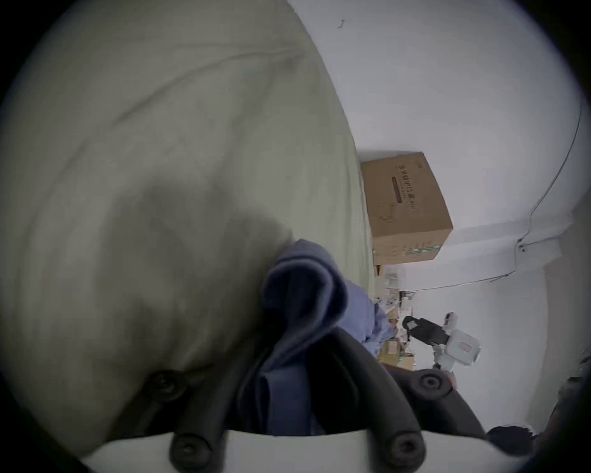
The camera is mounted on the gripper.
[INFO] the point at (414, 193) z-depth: 91.4 centimetres
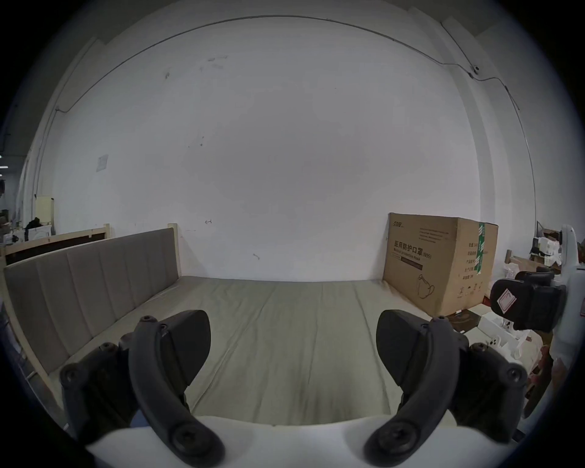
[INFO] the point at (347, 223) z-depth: 111.9 centimetres
